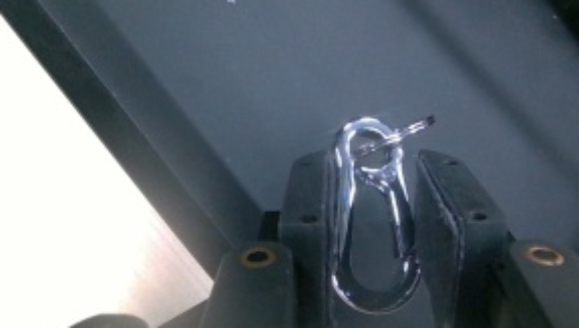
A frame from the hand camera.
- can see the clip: Yes
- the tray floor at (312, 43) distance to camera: 161 millimeters
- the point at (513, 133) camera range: 152 millimeters
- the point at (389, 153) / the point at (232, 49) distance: 69 millimeters
